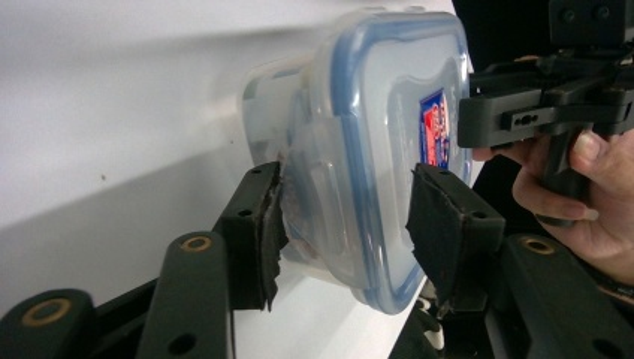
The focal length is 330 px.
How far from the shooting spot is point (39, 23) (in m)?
0.09

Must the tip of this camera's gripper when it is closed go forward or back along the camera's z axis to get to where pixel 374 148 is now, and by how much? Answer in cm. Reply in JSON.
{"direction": "back", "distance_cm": 2.1}

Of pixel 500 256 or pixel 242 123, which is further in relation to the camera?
pixel 242 123

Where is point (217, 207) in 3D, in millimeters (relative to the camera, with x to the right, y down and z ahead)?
(-36, 10, 117)

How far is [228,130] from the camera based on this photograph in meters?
0.13

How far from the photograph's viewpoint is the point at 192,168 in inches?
4.43

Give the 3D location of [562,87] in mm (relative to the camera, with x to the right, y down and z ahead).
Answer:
(119, -45, 156)

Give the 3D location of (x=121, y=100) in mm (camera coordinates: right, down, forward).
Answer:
(-60, -24, 99)

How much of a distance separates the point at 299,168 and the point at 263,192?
0.02 m

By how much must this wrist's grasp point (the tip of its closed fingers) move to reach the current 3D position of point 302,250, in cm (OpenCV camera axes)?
(-1.5, 1.8, 0.2)

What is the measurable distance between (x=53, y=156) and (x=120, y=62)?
0.117 ft

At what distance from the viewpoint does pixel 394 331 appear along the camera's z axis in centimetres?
18.5

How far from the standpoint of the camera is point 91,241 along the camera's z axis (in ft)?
0.29

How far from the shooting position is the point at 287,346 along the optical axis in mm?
129

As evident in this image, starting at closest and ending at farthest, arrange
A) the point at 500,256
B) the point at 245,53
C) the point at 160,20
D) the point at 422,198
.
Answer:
1. the point at 500,256
2. the point at 422,198
3. the point at 160,20
4. the point at 245,53

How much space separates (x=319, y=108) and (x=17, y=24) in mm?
81

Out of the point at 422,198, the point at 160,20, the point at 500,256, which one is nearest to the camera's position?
the point at 500,256

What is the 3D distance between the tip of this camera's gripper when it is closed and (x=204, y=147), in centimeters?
5.4

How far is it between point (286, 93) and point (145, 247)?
63mm

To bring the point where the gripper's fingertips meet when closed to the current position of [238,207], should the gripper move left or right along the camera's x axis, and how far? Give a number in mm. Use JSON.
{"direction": "left", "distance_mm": 28}

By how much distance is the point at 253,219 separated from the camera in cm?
7.2

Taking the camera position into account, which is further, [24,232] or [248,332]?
[248,332]

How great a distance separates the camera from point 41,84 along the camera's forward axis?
0.279 feet

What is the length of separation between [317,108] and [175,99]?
0.185ft

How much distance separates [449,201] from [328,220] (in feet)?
0.12

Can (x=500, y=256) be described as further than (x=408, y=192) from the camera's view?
No

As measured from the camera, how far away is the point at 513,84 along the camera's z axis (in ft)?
0.67
